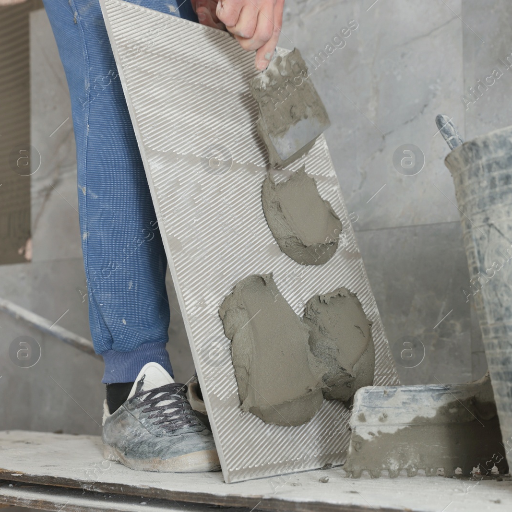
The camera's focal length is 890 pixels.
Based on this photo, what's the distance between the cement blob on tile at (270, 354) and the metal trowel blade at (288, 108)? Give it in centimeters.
about 45.0cm

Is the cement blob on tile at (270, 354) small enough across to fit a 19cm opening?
yes

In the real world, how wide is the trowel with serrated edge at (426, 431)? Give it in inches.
about 5.3in

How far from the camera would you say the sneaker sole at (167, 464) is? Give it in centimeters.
about 138.0cm

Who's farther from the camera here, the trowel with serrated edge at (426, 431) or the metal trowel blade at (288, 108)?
the metal trowel blade

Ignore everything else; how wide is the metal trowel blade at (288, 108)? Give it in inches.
about 4.5in

